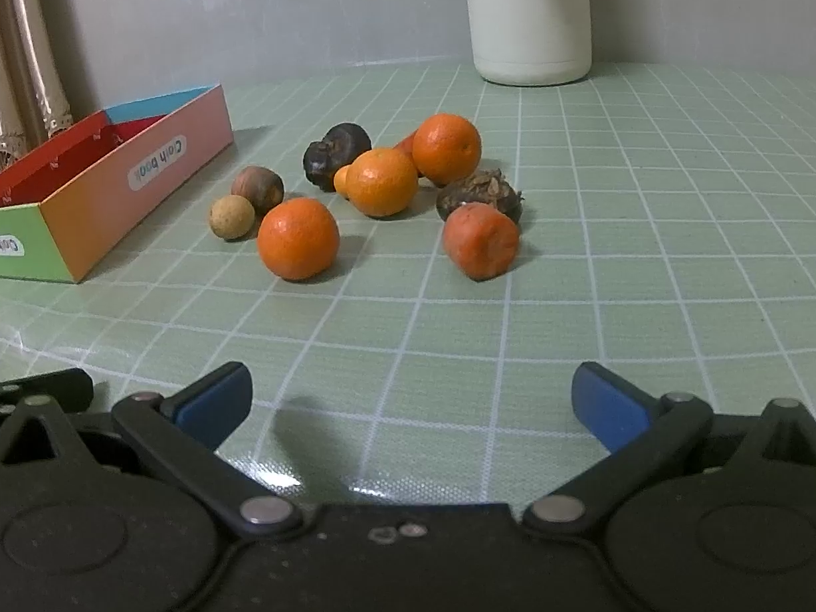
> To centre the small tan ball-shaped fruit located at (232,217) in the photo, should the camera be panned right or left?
left
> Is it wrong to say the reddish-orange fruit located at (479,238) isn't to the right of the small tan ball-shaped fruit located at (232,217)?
yes
